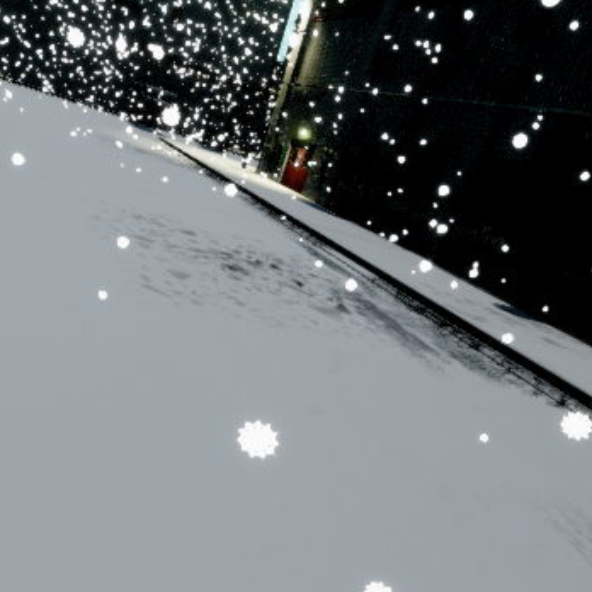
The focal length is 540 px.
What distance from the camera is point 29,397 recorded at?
12.6 ft

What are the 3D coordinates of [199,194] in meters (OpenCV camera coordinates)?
(-3.15, -3.17, 17.90)

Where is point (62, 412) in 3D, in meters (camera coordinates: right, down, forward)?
(-1.73, 0.87, 3.81)

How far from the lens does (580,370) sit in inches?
399

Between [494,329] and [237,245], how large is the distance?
5520 millimetres

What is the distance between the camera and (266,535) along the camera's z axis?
3306 millimetres

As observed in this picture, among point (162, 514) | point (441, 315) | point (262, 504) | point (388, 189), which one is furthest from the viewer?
point (388, 189)

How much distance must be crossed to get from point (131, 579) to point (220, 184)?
2131cm

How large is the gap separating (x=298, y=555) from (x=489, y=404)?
490cm

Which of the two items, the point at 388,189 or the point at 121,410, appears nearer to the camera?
the point at 121,410

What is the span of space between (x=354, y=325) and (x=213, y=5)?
51.7 metres

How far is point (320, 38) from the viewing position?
29.2 m

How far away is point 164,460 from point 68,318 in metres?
2.39

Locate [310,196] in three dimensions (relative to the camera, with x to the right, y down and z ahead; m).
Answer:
(0.60, -4.60, 27.10)

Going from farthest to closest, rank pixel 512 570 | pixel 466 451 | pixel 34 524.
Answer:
1. pixel 466 451
2. pixel 512 570
3. pixel 34 524

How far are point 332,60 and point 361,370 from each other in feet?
78.3

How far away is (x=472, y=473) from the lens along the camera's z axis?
520 cm

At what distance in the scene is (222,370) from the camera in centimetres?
550

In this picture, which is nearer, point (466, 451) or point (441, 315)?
point (466, 451)

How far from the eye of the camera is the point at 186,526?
10.3ft

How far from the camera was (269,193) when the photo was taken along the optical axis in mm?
23404

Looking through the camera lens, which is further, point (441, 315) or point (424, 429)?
point (441, 315)

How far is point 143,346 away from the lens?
539cm
